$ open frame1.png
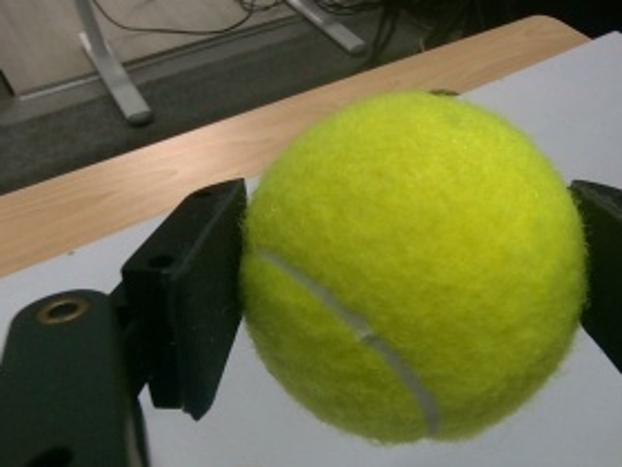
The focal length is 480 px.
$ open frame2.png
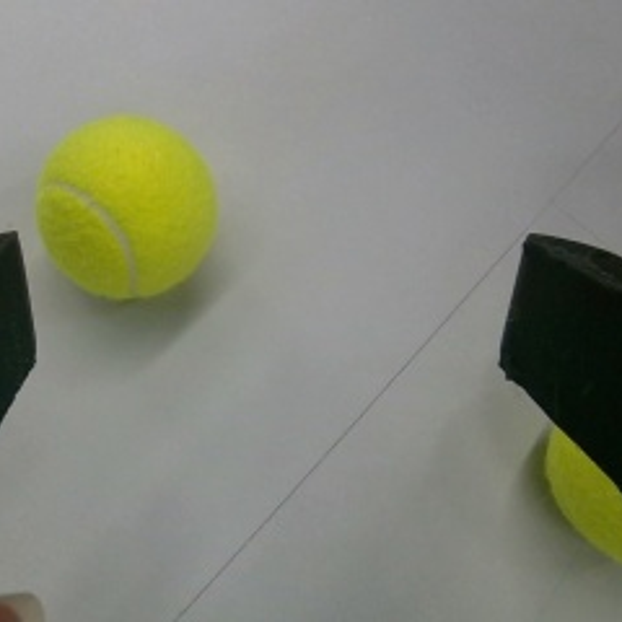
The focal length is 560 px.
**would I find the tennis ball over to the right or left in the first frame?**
right

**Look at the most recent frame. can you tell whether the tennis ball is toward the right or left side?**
left

